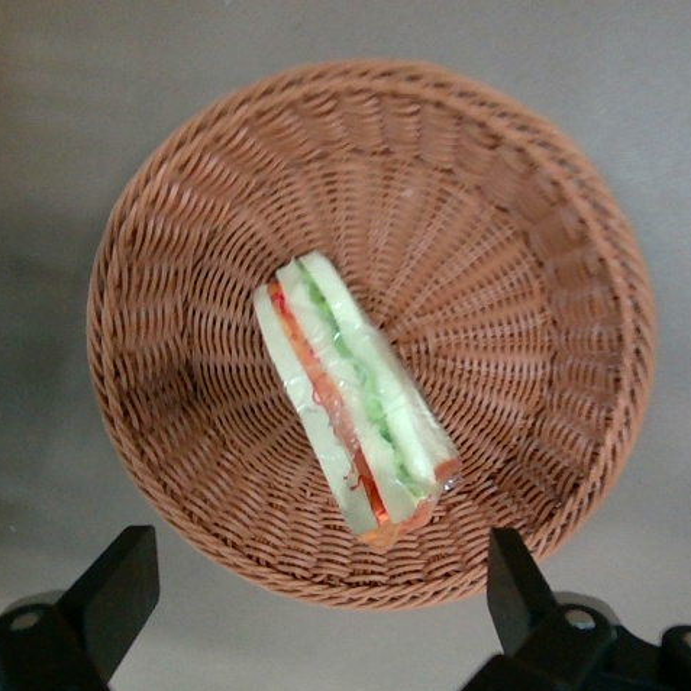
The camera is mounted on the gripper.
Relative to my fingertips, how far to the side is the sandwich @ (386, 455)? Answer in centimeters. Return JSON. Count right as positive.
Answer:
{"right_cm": 2.0}
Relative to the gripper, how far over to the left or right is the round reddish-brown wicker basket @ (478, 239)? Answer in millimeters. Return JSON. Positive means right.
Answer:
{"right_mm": 74}
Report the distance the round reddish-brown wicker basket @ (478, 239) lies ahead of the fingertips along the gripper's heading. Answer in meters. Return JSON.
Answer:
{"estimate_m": 0.163}
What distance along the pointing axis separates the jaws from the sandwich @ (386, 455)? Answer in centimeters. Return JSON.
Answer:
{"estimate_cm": 7.7}
